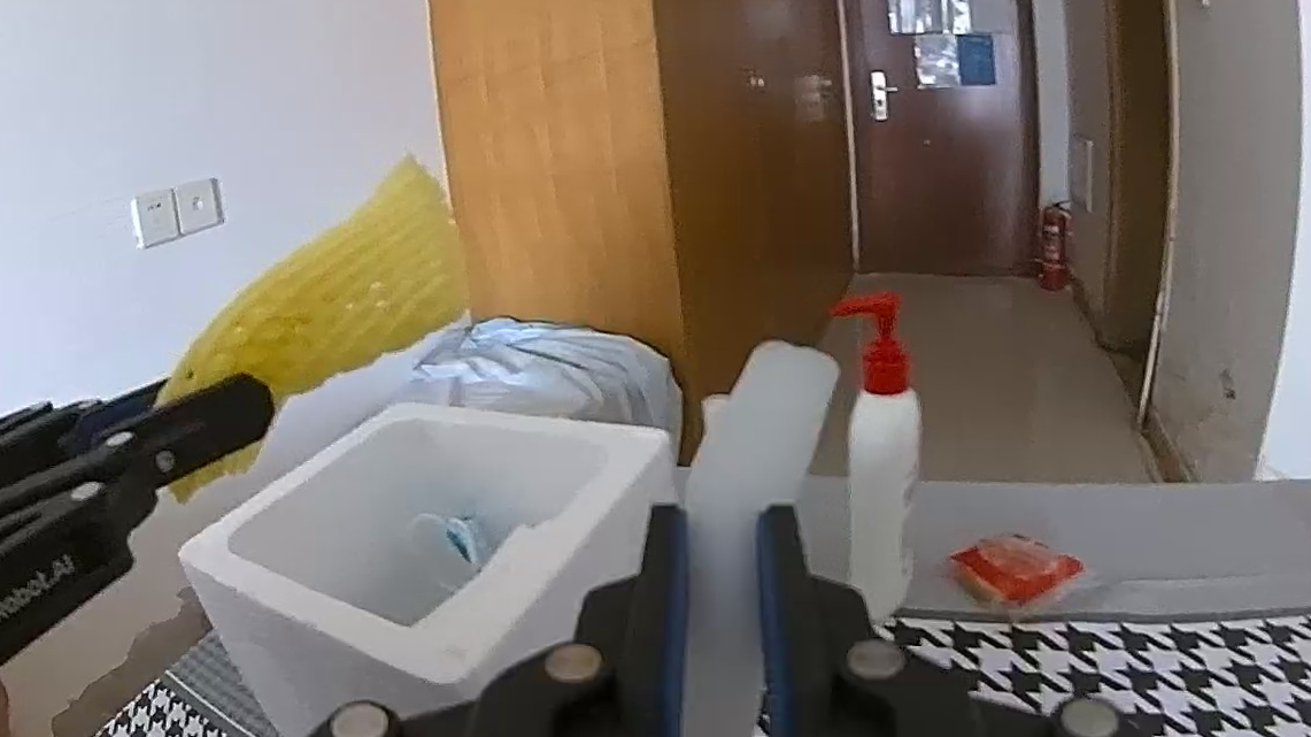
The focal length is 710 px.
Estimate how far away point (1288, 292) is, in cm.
100.3
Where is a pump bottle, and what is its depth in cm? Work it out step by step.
Pixel: (881, 447)
Endpoints: (846, 459), (919, 455)
Size in the image = √((919 − 846)² + (459 − 455)²) = 73 px
True size ≈ 4.1 cm
Depth = focal length × true size / size in the image = 710 × 4.1 / 73 = 39.9 cm
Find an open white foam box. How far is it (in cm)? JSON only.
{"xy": [445, 551], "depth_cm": 34.8}
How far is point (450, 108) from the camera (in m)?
1.53
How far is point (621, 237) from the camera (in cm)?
152.1
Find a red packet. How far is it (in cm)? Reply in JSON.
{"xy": [1016, 568], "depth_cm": 39.8}
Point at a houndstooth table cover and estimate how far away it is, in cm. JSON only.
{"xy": [1123, 677], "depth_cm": 32.0}
